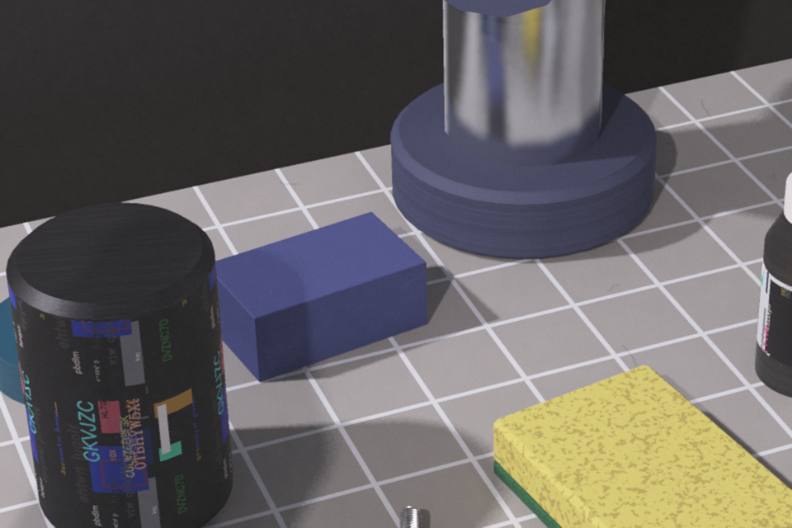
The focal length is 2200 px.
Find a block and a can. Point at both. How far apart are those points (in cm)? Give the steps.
Block: at (319, 295), depth ~ 89.5 cm
Can: at (122, 368), depth ~ 76.5 cm
Gap across the image ~ 6.8 cm
Depth gap = 89.5 - 76.5 = 13.0 cm
Distance = sqrt(gap across the image**2 + depth gap**2) = sqrt(6.8**2 + 13.0**2) = 14.7 cm
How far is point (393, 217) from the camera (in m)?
1.004
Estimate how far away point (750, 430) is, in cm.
86.5
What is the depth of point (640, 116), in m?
1.006
